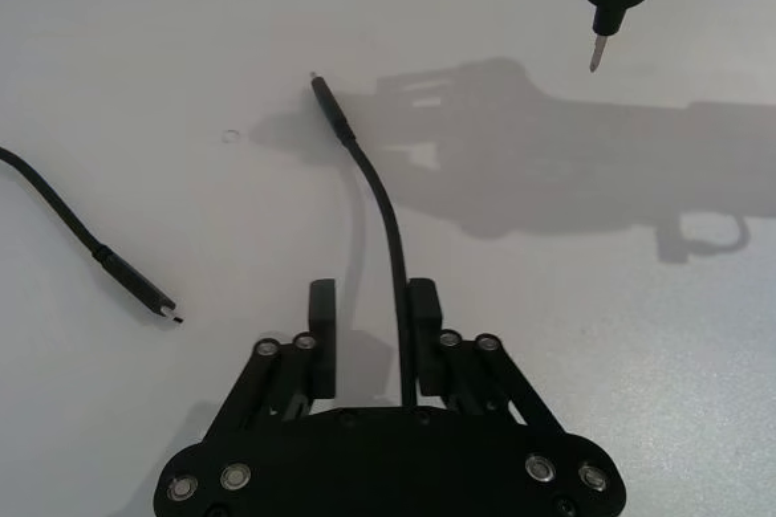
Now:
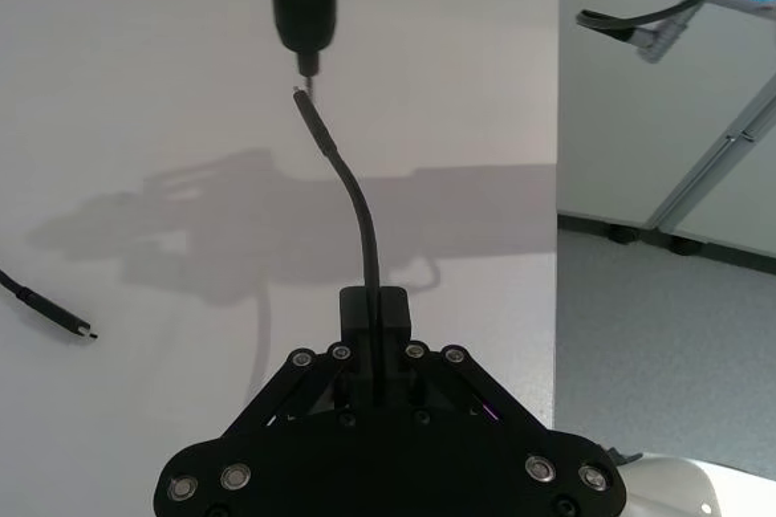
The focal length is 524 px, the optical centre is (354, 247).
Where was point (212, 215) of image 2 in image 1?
[333, 180]
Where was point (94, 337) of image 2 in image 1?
[179, 321]
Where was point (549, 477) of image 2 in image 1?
on the gripper
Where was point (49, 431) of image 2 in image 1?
[117, 438]
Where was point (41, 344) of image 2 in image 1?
[117, 321]
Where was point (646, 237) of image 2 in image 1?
out of view
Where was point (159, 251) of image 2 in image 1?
[266, 219]
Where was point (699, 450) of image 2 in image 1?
out of view
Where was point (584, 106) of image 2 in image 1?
hidden
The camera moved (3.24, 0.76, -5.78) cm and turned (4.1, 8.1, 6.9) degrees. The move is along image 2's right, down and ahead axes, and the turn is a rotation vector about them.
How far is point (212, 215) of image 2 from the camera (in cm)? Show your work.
In image 1: (333, 180)
Lens distortion: small
Without the rotation = (333, 180) rotated by (-4.1, -8.1, -6.9) degrees = (253, 225)
Shift in x = 253 − 212 = 41 px
Pixels from centre = 253 − 354 = -101 px
Depth = (focal length × move right − pixels from centre × move ahead) ÷ shift = (524 × 3.24 − (-101) × (-5.78)) ÷ 41 = (1697.76 − 583.78) ÷ 41 = 1113.98 ÷ 41 = 27.2 cm
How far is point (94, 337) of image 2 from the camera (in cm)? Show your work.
In image 1: (179, 321)
Lens distortion: small
Without the rotation = (179, 321) rotated by (-4.1, -8.1, -6.9) degrees = (102, 392)
Shift in y = 392 − 337 = 55 px
Pixels from centre = 392 − 247 = 145 px
Depth = (focal length × move down − pixels from centre × move ahead) ÷ shift = (524 × 0.76 − 145 × (-5.78)) ÷ 55 = (398.24 − (-838.1)) ÷ 55 = 1236.34 ÷ 55 = 22.5 cm
